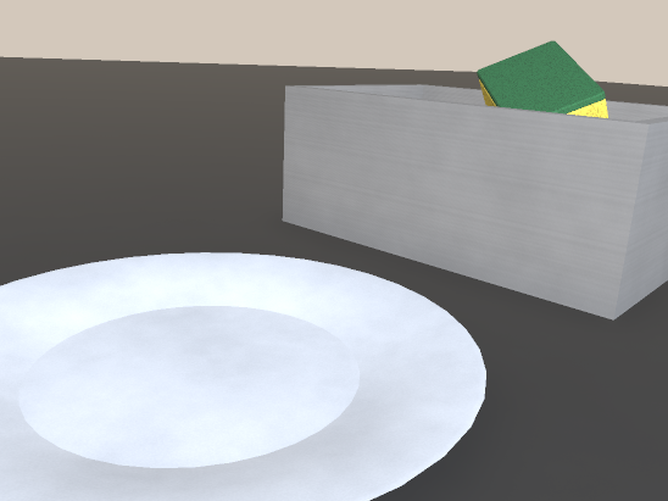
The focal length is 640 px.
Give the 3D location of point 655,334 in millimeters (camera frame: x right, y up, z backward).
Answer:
(189, -49, -378)

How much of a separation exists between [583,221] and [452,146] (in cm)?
10.4

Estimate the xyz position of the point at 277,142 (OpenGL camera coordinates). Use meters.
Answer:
(-0.094, 0.180, -1.068)

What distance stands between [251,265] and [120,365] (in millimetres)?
128

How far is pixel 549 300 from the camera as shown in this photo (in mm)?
423

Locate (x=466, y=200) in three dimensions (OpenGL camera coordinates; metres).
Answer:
(0.093, 0.035, -0.451)

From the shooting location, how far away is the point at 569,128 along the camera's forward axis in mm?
391

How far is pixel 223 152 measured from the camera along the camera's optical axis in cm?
93.6

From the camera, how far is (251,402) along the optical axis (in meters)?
0.280

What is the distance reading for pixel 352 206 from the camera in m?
0.526

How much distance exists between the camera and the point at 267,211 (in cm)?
61.8

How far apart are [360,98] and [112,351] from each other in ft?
0.909

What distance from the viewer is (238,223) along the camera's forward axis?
0.572m

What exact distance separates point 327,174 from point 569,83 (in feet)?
0.659

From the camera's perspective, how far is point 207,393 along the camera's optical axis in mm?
287

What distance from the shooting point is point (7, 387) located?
0.282 meters
